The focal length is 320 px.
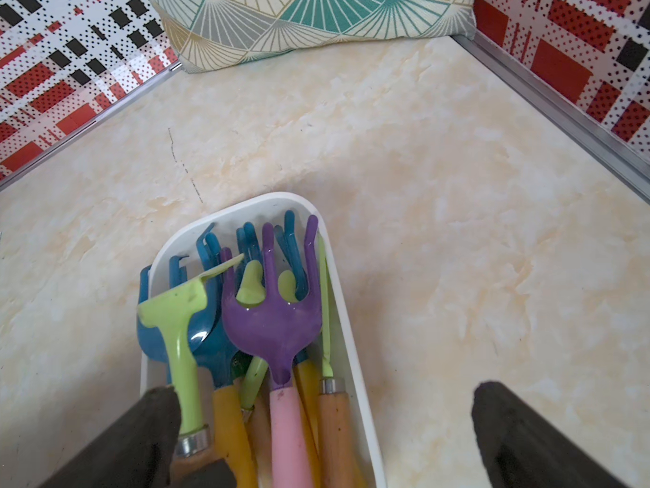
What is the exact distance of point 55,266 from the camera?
1.351 ft

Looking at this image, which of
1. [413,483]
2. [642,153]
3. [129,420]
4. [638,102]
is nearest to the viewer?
[129,420]

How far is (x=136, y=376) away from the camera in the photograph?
1.062ft

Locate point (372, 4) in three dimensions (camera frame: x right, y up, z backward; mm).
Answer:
(49, 232, -321)

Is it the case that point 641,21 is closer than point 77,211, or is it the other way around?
point 641,21

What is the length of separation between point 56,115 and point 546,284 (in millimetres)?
728

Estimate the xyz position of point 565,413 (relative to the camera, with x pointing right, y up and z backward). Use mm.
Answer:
(166, -109, -225)

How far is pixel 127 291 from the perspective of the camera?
36.4cm

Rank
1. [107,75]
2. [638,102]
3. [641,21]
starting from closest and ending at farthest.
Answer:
[641,21] < [638,102] < [107,75]

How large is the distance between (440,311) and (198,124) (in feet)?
1.25

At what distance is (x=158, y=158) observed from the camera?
1.417 ft

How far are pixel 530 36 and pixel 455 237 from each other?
0.847ft

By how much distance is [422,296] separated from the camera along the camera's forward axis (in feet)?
0.91

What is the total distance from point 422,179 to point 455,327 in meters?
0.13

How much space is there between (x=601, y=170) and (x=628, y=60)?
101 mm

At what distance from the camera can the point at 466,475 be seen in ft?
0.74

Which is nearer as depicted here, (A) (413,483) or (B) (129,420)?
(B) (129,420)

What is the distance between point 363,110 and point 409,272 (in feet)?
0.62

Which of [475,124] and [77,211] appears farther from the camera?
[77,211]

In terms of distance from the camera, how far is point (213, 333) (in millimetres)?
245

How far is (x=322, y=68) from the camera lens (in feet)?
1.34

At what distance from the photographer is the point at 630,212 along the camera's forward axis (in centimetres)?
25.7

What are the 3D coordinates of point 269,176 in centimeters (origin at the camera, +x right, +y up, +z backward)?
(-6.5, 7.4, -36.8)
